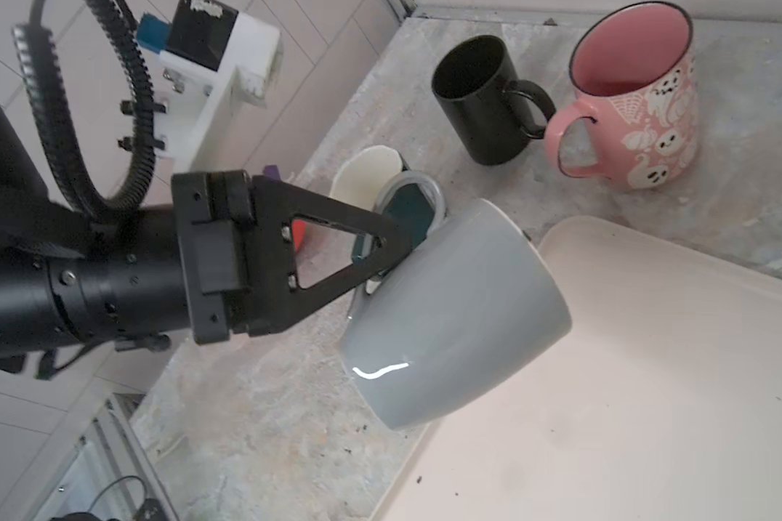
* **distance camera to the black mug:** 52 cm
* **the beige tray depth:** 35 cm
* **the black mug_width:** 8 cm
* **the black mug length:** 12 cm
